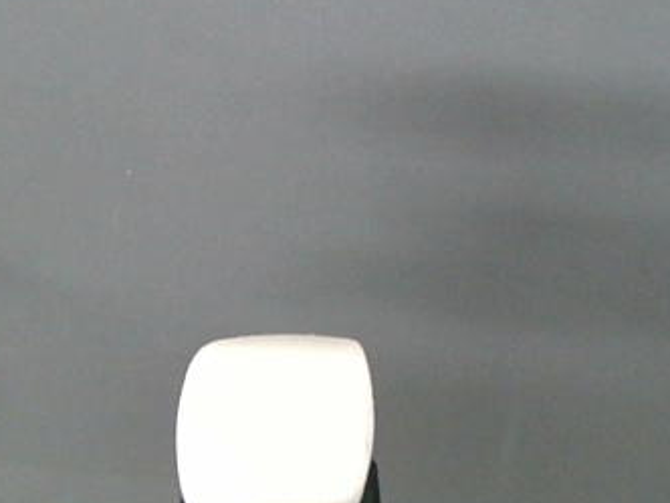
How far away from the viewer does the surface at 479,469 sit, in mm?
Maybe 519 mm.

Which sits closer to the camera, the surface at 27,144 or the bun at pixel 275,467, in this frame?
It looks like the bun at pixel 275,467 is nearer.

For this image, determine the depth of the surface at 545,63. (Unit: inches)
That's 16.3 in.

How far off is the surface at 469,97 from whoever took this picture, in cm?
Close to 42.4 cm.

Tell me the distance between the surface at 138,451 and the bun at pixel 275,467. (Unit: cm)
They're about 42.9 cm apart.

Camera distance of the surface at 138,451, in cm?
About 53.1 cm.

